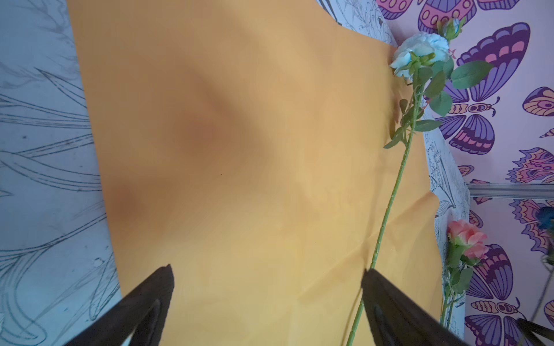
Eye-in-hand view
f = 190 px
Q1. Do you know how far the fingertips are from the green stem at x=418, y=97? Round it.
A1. 37 cm

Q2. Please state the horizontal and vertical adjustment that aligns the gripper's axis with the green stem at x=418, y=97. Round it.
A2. right by 26 cm, then up by 4 cm

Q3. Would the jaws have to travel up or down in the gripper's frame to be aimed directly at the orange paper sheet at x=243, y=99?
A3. up

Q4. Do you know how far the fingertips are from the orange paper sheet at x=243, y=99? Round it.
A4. 14 cm

